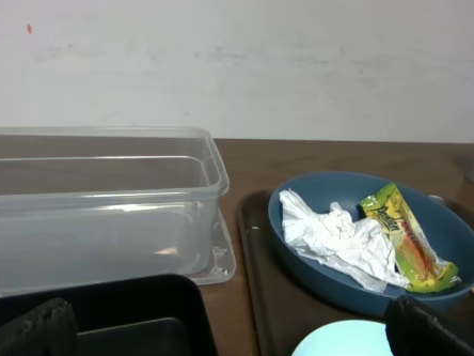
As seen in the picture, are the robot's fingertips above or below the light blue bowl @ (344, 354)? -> above
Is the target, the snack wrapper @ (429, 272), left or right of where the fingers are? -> right
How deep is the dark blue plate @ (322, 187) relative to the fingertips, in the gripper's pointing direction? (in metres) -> 0.306
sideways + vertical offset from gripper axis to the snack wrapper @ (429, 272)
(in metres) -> right by 0.189, down by 0.137
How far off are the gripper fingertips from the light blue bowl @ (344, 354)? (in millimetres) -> 188
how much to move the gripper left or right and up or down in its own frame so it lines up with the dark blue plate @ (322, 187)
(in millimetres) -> right by 113, down by 105
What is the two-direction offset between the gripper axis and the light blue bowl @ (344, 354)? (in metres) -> right by 0.082, down by 0.137
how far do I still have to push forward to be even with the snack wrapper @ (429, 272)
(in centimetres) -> 18.8
